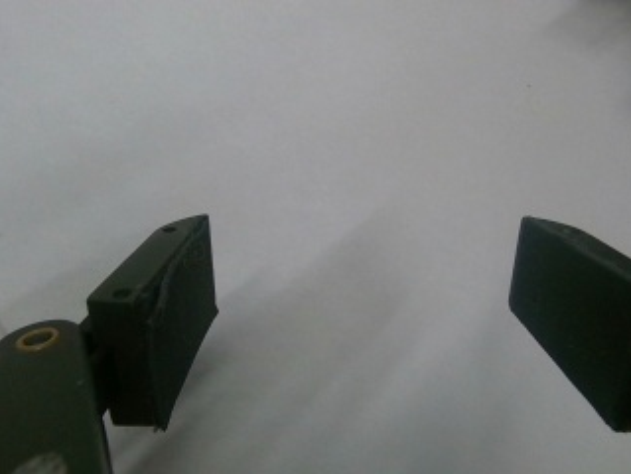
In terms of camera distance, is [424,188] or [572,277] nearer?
[572,277]

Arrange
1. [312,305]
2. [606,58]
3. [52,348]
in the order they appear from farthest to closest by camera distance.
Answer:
1. [606,58]
2. [312,305]
3. [52,348]

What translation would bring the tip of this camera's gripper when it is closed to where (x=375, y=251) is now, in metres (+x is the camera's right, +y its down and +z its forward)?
(0.009, -0.003, 0.030)

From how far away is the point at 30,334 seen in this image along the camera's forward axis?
0.211 ft

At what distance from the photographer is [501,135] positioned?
19.0cm

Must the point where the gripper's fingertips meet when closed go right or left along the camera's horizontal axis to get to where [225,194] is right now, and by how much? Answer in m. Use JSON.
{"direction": "left", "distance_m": 0.040}

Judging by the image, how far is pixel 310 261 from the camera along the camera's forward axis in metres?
0.136

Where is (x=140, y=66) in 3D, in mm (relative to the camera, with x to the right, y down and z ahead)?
(-65, -63, 159)

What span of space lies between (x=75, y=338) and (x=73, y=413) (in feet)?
0.053

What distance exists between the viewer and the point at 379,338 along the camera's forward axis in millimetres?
129

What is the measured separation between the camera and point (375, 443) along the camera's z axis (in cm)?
11.4

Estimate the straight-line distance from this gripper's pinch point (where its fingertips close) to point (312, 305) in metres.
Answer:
0.023

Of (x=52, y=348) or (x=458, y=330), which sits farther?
(x=458, y=330)

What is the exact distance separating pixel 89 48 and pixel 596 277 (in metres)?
0.174

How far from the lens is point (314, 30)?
19.3 cm

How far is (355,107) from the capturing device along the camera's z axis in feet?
0.576

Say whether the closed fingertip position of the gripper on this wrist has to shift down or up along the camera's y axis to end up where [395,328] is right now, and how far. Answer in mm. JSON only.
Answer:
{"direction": "down", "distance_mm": 21}

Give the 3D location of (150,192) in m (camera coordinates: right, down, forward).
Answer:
(-0.052, -0.014, 0.135)

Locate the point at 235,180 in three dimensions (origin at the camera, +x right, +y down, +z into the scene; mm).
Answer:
(-27, -19, 144)

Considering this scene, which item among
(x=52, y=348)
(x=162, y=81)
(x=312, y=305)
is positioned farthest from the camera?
(x=162, y=81)

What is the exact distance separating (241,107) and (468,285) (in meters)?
0.104

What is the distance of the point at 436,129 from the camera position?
181 millimetres

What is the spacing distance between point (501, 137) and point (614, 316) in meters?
0.135

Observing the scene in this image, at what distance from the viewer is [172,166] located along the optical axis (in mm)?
141

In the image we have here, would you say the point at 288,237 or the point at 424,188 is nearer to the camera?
the point at 288,237

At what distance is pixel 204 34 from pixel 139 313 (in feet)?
0.479
